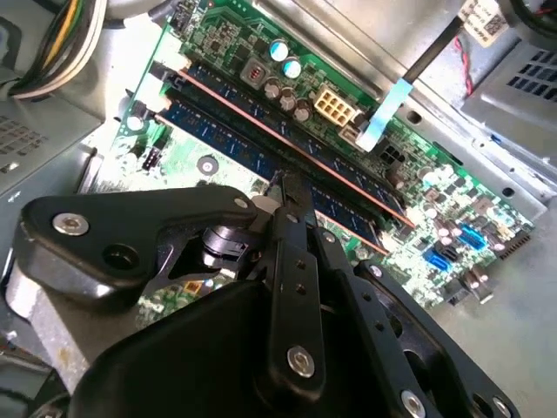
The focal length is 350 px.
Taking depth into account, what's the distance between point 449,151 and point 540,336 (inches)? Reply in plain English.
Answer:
Approximately 4.5 inches.
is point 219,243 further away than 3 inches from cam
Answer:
yes
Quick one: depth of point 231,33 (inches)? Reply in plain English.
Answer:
Roughly 6.2 inches from the viewpoint.
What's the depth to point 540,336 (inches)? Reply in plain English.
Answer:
Approximately 7.4 inches.
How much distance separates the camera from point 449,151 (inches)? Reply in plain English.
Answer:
It's about 8.0 inches away.
